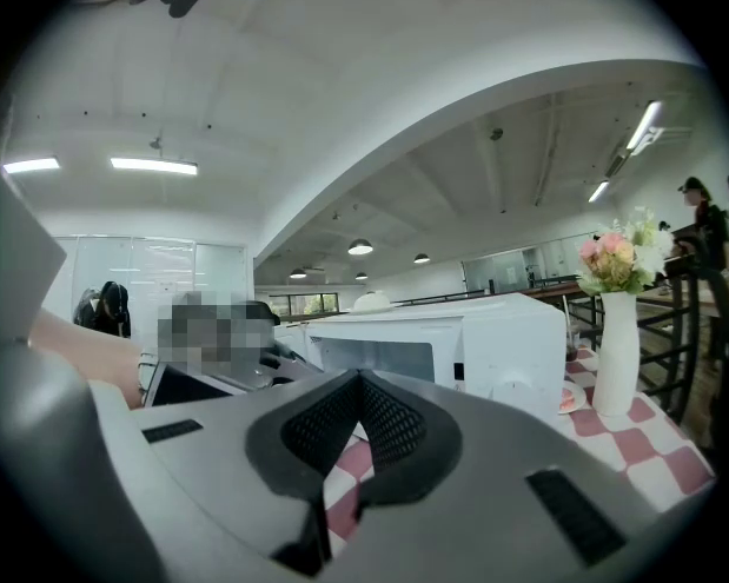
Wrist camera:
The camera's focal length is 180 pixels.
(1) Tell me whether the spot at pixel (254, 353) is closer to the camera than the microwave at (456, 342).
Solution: Yes
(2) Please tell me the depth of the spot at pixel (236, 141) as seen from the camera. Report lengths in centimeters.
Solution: Somewhere near 181.5 cm.
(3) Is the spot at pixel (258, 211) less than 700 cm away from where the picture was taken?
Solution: Yes
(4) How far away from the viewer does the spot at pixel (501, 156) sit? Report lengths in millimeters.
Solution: 2084 mm from the camera.
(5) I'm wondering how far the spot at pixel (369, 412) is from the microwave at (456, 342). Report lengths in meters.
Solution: Just about 0.148 m.
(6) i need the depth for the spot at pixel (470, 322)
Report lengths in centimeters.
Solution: Somewhere near 15.8 cm.
